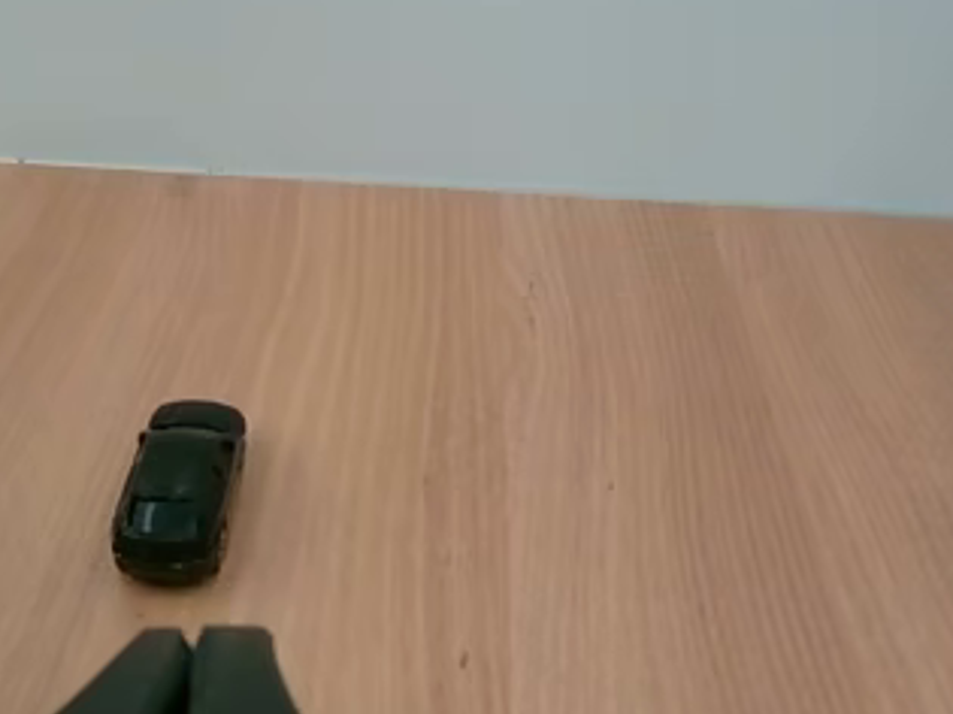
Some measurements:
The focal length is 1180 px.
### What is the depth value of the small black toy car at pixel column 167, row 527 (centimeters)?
Somewhere near 29.1 cm.

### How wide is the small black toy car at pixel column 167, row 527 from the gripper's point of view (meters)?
It's about 0.027 m across.

